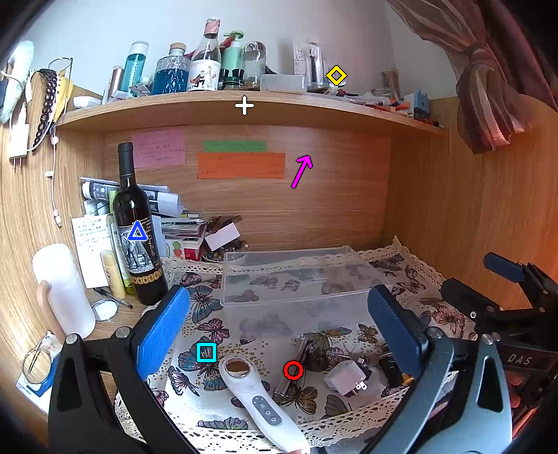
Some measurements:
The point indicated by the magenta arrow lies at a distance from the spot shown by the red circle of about 17.8 inches.
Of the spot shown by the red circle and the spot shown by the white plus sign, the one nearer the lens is the spot shown by the red circle.
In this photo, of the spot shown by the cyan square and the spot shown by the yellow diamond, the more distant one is the spot shown by the yellow diamond.
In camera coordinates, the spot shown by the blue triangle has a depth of 11.5 inches.
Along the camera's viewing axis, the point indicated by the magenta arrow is 20.0 inches out.
